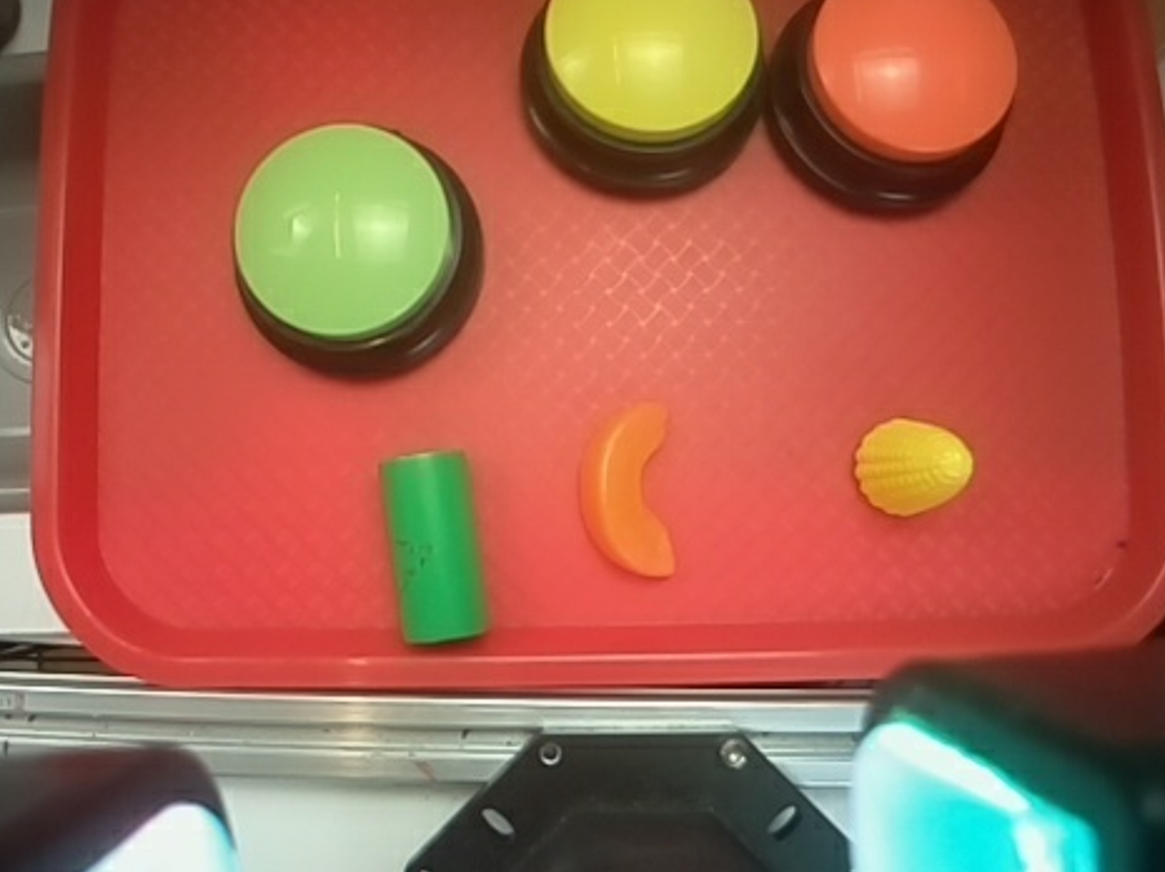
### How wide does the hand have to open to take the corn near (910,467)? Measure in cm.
approximately 3.8cm

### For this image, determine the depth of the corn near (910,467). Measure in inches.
approximately 10.5in

